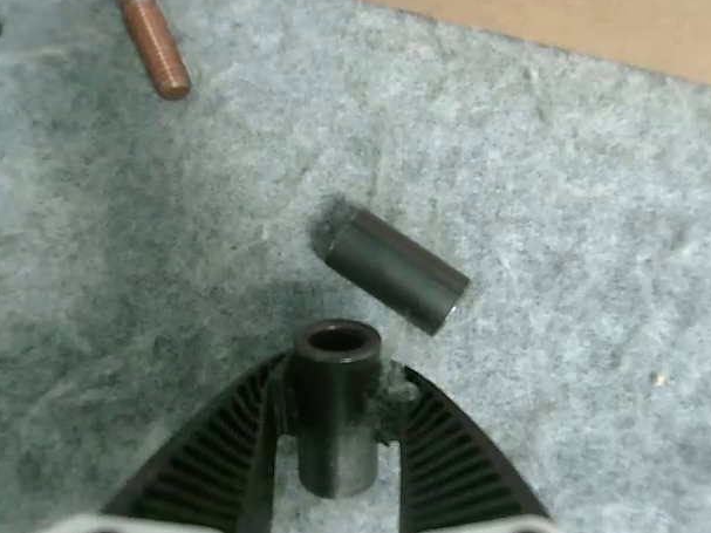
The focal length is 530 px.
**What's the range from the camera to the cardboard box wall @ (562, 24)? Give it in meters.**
0.150 m

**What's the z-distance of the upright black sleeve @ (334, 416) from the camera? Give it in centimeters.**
10.4 cm

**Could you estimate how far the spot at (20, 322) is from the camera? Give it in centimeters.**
13.0 cm

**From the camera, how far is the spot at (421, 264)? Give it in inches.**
5.0 in

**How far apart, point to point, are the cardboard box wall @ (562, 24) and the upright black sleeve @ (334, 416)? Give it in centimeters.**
12.5 cm

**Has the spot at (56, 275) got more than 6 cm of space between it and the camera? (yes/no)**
yes

